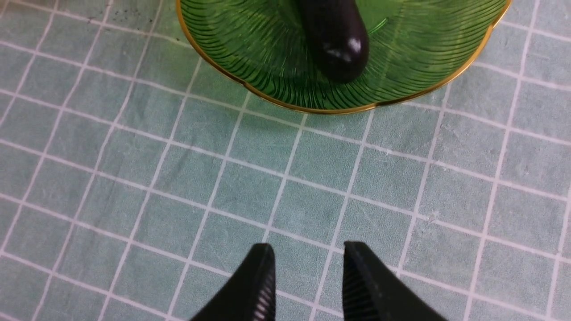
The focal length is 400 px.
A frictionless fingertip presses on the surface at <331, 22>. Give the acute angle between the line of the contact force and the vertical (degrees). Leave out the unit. 24
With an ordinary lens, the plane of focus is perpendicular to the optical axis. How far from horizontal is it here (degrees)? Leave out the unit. 16
